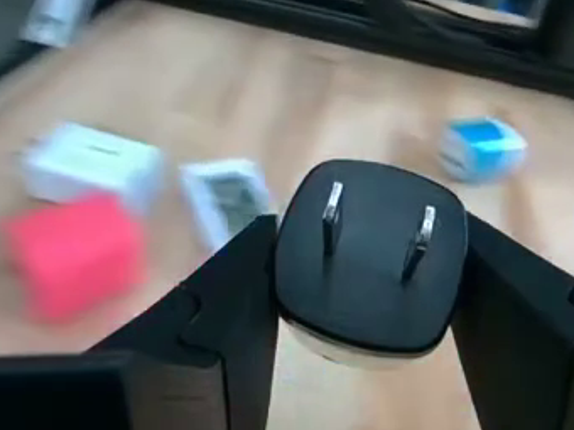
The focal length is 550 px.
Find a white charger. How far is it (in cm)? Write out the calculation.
Pixel: (83, 161)
Endpoints: (25, 157), (160, 176)
Span in pixels = √((160 - 25)² + (176 - 157)²) = 136 px
Actual span ≈ 5.9 cm
Distance = focal length × actual span / span in pixels = 550 × 5.9 / 136 = 23.9 cm
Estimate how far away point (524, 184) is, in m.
0.33
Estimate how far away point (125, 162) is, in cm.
25.1
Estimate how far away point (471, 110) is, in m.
0.40
